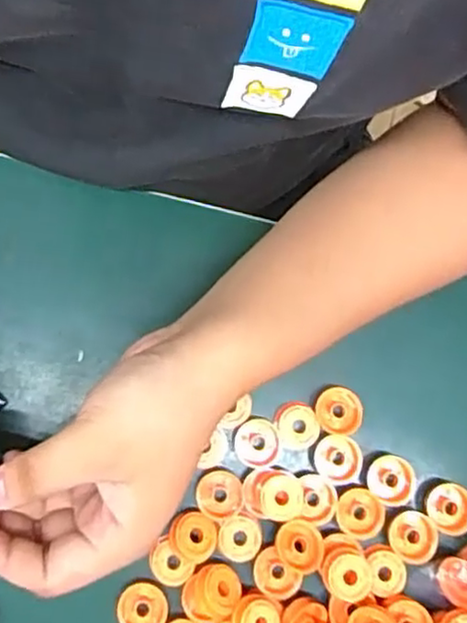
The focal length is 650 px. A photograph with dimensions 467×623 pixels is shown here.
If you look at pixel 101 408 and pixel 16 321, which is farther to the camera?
pixel 16 321

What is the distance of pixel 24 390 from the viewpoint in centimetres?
36.9

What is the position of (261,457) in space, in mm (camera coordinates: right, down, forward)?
(14, 79, 374)

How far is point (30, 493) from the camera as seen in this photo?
0.272 m

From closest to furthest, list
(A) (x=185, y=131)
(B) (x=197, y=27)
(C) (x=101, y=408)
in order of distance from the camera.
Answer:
(B) (x=197, y=27), (C) (x=101, y=408), (A) (x=185, y=131)

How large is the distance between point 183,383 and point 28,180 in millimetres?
175

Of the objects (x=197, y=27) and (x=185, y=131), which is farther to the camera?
(x=185, y=131)

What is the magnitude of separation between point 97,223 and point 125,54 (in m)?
0.126

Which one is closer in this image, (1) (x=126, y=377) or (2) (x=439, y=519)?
(1) (x=126, y=377)

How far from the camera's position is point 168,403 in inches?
11.01

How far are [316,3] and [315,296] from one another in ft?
0.439

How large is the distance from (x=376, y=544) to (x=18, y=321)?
0.770 ft

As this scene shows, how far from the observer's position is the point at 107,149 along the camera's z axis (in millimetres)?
351

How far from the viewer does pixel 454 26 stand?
0.772ft

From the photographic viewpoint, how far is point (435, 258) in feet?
1.088

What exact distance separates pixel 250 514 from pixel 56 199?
0.210m

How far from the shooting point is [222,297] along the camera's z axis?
326 millimetres

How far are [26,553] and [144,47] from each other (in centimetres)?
22.3

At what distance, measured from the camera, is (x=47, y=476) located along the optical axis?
0.883 feet

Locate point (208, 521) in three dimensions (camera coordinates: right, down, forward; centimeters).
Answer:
(-1.5, 11.1, 36.5)

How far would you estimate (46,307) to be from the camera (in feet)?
1.233

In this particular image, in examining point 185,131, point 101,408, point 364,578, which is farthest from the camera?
point 364,578

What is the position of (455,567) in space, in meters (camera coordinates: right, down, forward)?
(0.115, 0.132, 0.372)
